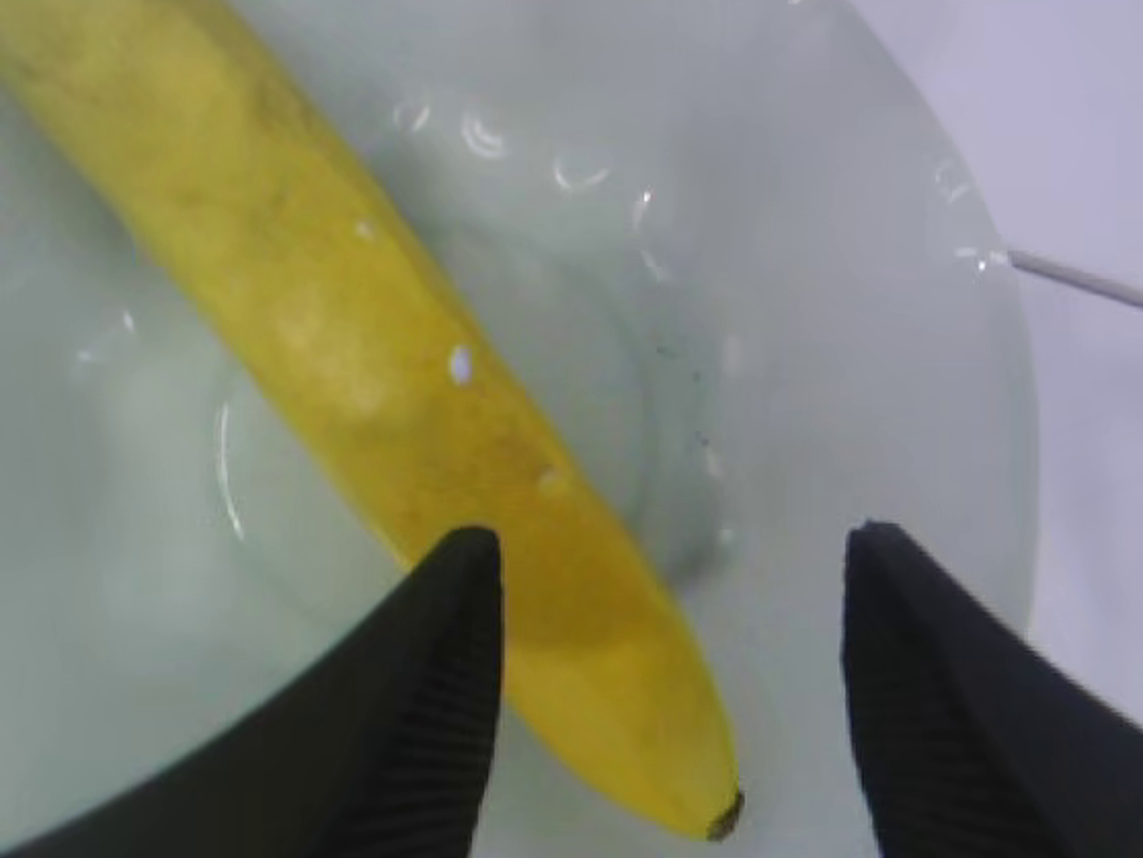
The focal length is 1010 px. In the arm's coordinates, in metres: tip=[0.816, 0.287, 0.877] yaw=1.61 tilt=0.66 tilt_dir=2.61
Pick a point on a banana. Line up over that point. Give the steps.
Banana: at (130, 58)
Going straight down, the gripper lands at: (543, 567)
Gap right in the image ≈ -0.067 m
Gap up in the image ≈ 0.073 m
Image right, in the arm's axes = (cos(yaw), sin(yaw)) = (cos(1.61), sin(1.61)) = (-0.039, 0.999)
Image up, in the arm's axes = (-sin(yaw), cos(yaw)) = (-0.999, -0.039)
Move = gap right × image right + gap up × image up = -0.067 × (-0.039, 0.999) + 0.073 × (-0.999, -0.039) = (-0.070, -0.070) m
New position = tip + move = (0.816, 0.287) + (-0.070, -0.070) = (0.746, 0.217) m
Length of the move = √((-0.070)² + (-0.070)²) = 0.099 m
Lined up to begin with (within 0.02 m)? 0.099 ≥ 0.02, so no
